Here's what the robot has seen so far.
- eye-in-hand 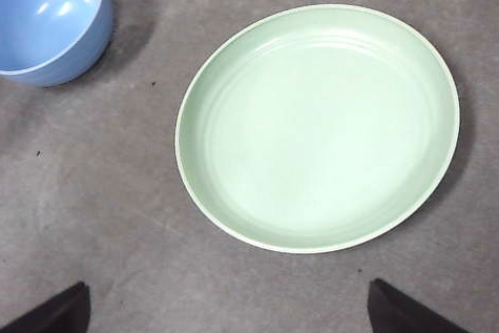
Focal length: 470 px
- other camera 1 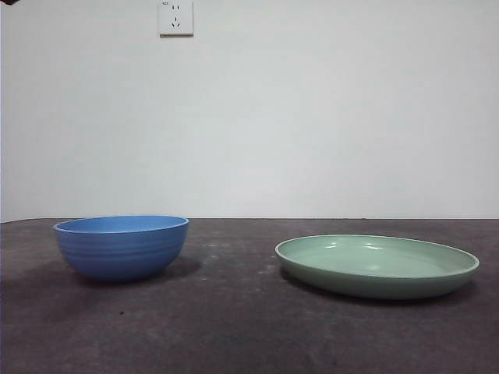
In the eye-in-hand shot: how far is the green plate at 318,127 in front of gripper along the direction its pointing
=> 9.6 inches
